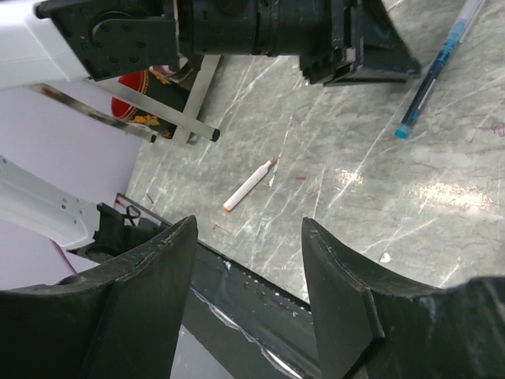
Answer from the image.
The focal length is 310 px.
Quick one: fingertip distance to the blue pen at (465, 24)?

around 0.288 m

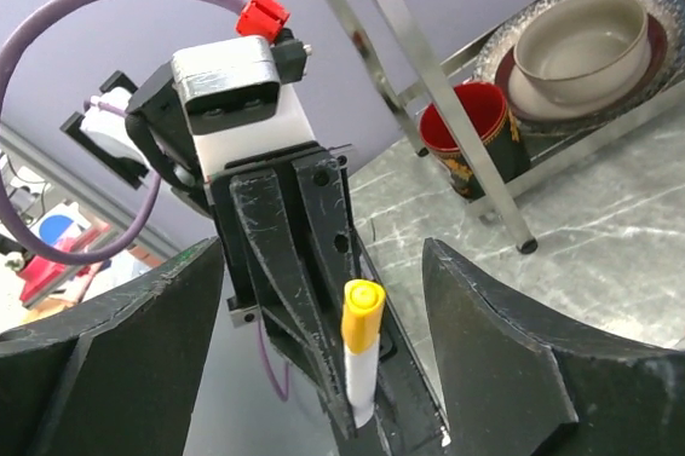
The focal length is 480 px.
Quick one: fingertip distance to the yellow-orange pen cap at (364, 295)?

around 0.020 m

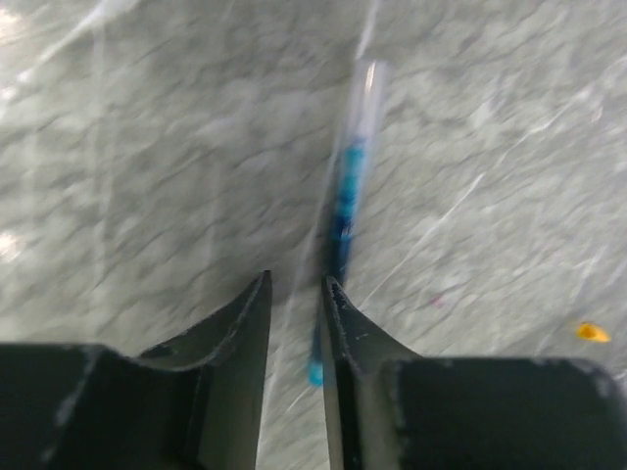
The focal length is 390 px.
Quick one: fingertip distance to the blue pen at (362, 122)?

around 0.066 m

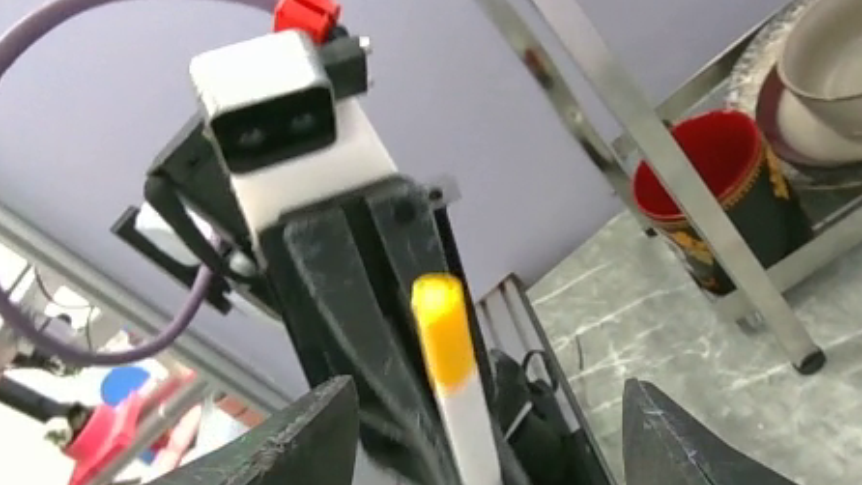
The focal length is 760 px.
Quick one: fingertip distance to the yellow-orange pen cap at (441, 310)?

around 0.041 m

